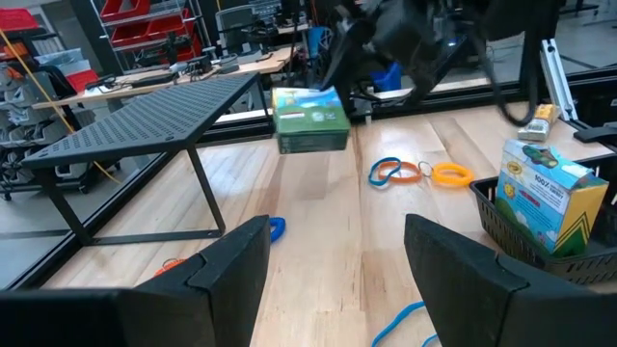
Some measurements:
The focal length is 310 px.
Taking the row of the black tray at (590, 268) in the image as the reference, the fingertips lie above it.
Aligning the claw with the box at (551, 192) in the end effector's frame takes 16.5 cm right and 3.2 cm down.
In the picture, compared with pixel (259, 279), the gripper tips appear higher.
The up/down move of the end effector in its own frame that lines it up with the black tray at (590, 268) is 9.2 cm down.
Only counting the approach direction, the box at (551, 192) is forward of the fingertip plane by 11.2 cm.
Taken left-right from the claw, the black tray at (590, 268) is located 20.5 cm right.
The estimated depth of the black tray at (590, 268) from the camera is 23.8 cm.
